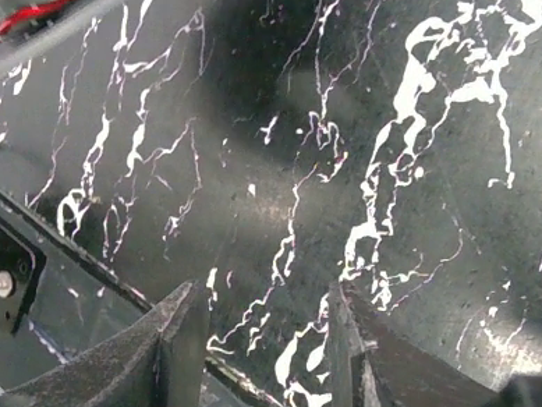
> Camera distance of the point at 18,78?
around 18.6 inches
> How far is the point at 298,103 from me, looking through this camera?
around 13.0 inches
> distance camera the point at 321,130
around 12.7 inches
> What depth does the camera see the point at 434,70 at?
around 11.4 inches
> From this vantage point, how far off is the point at 14,319?
around 18.0 inches
> Which is the more faraway one, the point at 98,258 or the point at 229,278?
the point at 98,258
> What is the true 3D distance from the point at 321,130 to the point at 298,103?
around 0.8 inches
